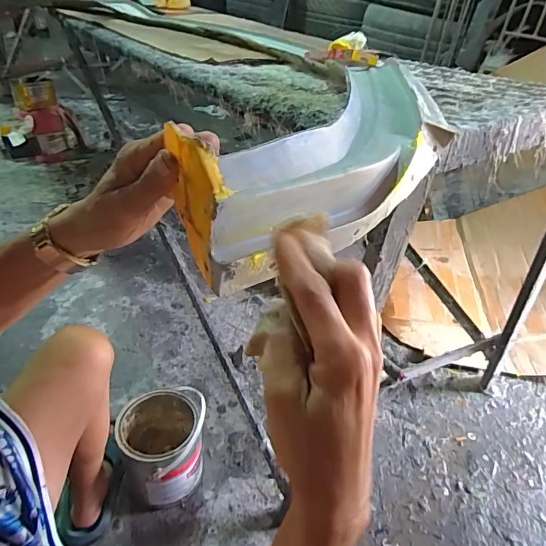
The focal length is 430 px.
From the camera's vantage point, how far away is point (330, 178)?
1.024 ft

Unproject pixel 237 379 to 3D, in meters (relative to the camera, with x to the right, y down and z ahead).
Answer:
(-0.078, 0.239, 0.951)

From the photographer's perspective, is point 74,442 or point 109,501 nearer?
point 74,442

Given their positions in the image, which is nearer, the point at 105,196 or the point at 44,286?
the point at 105,196

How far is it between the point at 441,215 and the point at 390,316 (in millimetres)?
709

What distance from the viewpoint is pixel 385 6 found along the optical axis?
217.0 cm

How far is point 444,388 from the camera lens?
4.001 feet

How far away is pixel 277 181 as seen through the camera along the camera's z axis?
0.945 ft

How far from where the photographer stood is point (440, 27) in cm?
201.2

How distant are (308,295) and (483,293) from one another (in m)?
1.491

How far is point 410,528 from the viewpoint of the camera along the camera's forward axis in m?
0.906

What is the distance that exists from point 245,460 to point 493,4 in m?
1.926

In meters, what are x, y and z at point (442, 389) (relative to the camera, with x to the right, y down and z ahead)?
(0.496, 0.340, 1.218)

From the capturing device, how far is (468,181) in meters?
1.779

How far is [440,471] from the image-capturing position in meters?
1.018

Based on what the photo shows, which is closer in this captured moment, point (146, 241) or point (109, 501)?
point (109, 501)

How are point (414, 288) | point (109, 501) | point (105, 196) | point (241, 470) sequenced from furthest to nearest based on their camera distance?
point (414, 288)
point (241, 470)
point (109, 501)
point (105, 196)

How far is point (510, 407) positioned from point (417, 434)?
1.001 feet

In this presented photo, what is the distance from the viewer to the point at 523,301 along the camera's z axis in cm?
100.2

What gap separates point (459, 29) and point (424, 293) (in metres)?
1.324

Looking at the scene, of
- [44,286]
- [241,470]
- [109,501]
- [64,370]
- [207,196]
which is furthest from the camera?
[241,470]

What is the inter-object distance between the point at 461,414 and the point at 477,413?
44 millimetres

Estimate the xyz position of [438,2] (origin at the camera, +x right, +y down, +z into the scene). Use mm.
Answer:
(755, -1229, 1959)
